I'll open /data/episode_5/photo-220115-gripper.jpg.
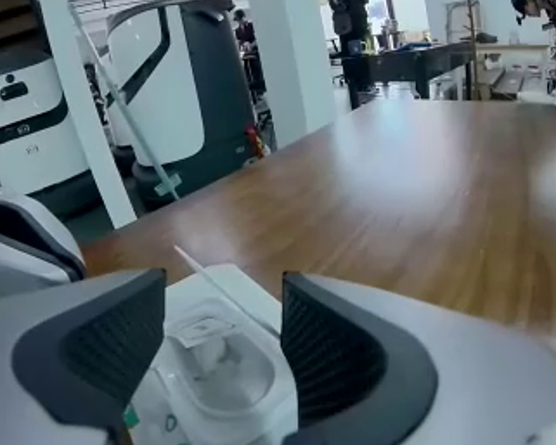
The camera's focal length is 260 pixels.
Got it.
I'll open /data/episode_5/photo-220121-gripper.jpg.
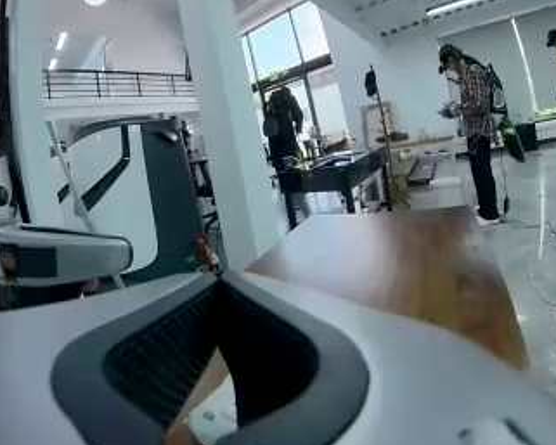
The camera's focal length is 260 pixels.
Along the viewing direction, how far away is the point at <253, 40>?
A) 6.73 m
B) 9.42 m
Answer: A)
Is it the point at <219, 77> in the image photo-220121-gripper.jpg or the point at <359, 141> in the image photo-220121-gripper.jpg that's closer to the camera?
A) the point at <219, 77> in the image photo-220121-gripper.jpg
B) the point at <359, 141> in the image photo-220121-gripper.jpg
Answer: A)
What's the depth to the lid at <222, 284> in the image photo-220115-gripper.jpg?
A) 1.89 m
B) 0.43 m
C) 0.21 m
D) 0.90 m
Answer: C)
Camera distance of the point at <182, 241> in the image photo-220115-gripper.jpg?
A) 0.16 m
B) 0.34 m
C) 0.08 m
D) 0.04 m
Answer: B)
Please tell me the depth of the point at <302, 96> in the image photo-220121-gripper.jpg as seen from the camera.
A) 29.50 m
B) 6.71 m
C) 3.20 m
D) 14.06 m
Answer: B)
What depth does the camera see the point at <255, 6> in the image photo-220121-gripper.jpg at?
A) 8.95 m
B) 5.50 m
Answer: B)
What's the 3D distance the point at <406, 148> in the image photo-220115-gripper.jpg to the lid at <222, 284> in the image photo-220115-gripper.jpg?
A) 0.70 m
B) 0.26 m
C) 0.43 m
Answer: C)
